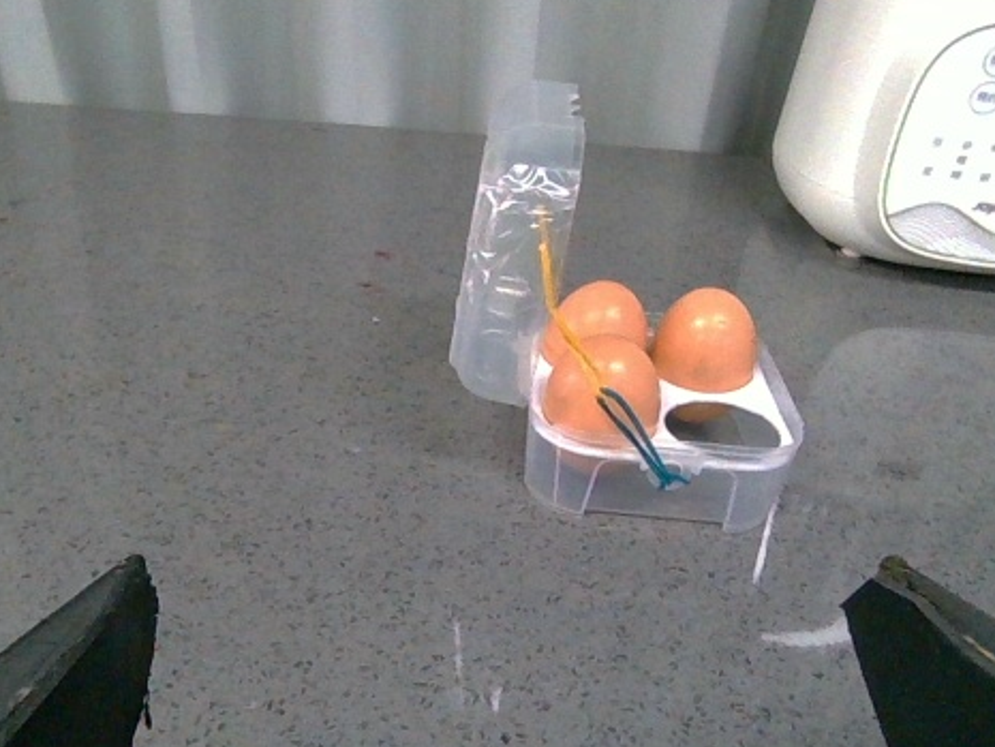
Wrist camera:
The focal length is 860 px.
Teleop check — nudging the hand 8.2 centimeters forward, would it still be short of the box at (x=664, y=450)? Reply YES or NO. YES
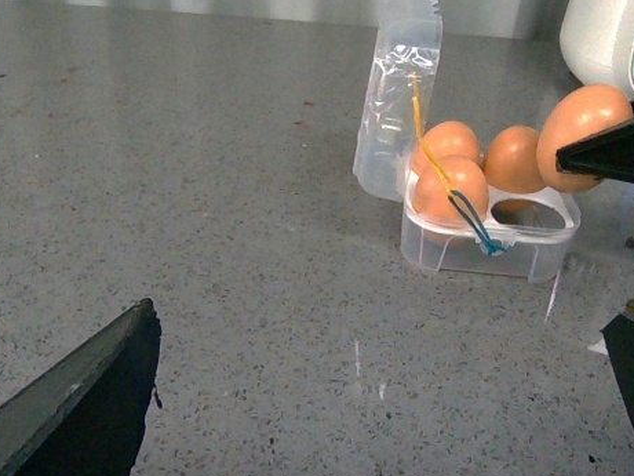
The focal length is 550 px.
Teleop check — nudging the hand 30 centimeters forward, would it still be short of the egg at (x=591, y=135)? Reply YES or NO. NO
